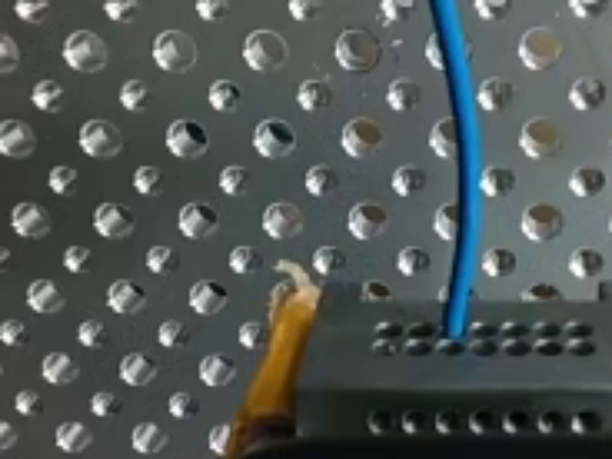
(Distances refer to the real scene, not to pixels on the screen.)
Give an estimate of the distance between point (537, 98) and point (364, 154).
0.041m

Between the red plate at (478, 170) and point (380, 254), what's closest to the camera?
no red plate visible

